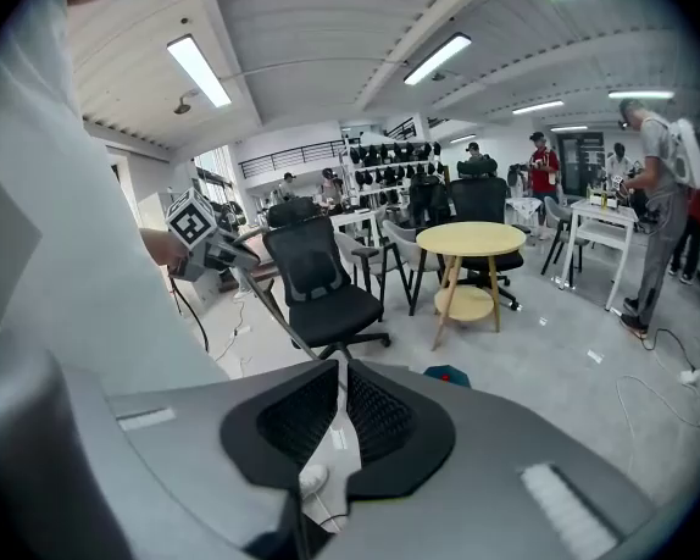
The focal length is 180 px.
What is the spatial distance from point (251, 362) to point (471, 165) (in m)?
2.45

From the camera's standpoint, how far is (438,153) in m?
2.94

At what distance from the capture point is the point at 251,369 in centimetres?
125.8

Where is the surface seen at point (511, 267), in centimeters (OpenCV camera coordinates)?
(112.8, -7.4, 104.8)

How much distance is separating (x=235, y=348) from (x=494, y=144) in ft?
23.87

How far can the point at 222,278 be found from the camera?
122.24 inches

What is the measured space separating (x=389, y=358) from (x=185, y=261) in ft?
3.93

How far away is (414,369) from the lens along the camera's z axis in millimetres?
1047

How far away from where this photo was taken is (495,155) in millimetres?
3859

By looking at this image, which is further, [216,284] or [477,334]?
[216,284]

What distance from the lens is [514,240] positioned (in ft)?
2.26

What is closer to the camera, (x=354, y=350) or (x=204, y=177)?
(x=354, y=350)

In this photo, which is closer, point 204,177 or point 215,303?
point 215,303

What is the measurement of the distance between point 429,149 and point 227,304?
4.36 meters

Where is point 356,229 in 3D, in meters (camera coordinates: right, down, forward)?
(0.111, -0.819, 2.940)

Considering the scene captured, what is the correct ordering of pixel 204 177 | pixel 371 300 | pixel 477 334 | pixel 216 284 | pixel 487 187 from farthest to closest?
1. pixel 204 177
2. pixel 216 284
3. pixel 487 187
4. pixel 477 334
5. pixel 371 300

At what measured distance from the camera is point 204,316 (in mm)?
2155

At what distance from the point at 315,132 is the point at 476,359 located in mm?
8366

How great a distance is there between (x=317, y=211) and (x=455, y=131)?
20.088ft

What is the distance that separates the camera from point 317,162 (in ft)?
21.59

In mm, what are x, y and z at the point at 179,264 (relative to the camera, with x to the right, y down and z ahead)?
(-315, -26, 267)

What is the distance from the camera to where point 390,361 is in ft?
3.73

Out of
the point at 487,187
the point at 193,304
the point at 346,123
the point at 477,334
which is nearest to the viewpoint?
the point at 477,334
